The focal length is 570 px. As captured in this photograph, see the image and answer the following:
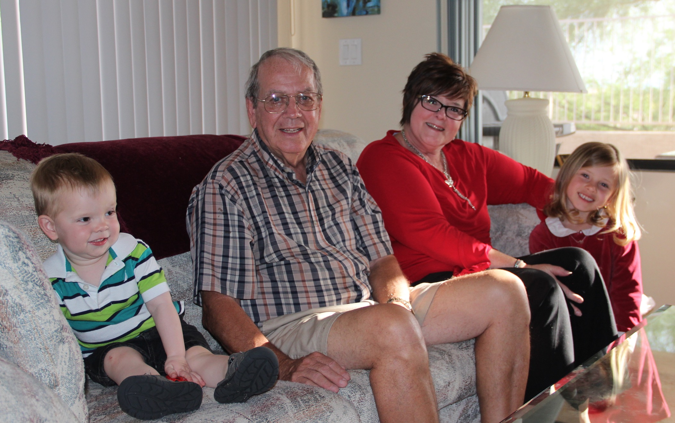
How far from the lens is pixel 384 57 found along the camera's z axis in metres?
3.01

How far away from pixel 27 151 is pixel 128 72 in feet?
3.38

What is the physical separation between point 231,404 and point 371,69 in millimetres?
2356

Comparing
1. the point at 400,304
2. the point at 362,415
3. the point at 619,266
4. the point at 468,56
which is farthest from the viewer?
the point at 468,56

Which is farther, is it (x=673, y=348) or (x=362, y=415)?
(x=673, y=348)

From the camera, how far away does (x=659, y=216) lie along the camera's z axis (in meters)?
2.70

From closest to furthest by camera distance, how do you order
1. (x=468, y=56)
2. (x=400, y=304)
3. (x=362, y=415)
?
(x=362, y=415) → (x=400, y=304) → (x=468, y=56)

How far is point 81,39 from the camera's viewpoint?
2.06 meters

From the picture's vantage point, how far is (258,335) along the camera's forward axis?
1.23 m

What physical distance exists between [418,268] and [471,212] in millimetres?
318

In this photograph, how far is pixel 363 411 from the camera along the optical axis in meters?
1.16

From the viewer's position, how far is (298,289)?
1389 mm

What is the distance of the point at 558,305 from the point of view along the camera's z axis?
1.49 metres

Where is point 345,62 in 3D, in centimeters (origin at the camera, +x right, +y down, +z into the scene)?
(4, -80, 309)

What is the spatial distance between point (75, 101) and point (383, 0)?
64.7 inches

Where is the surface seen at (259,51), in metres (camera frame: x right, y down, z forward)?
(-0.40, -0.81, 2.91)

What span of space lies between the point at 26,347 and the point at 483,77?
1987 millimetres

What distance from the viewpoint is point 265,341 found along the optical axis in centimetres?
123

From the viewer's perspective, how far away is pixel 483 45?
7.86 ft

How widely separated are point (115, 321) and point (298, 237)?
0.47 m

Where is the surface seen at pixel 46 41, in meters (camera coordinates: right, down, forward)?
(-0.98, -0.58, 1.94)

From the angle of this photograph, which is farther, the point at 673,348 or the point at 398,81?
the point at 398,81

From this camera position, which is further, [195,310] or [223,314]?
[195,310]
